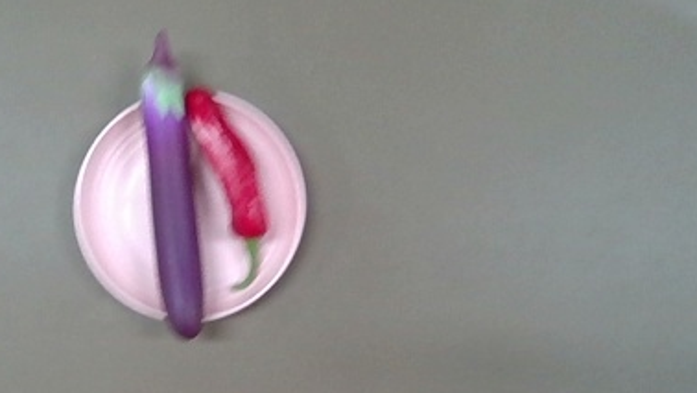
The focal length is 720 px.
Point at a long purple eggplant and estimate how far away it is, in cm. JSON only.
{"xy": [170, 152], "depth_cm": 57.6}
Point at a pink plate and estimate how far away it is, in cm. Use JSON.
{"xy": [113, 203], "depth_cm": 63.8}
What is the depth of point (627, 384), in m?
0.65
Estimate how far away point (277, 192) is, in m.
0.63
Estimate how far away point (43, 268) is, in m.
0.65
